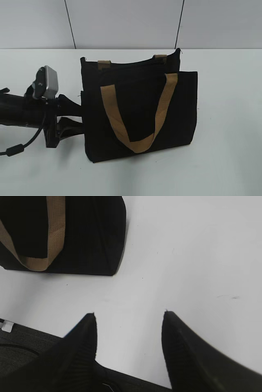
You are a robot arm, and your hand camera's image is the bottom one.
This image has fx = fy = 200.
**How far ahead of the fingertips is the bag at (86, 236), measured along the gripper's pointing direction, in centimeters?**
23 cm.

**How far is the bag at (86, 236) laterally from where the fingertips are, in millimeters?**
67 mm left.

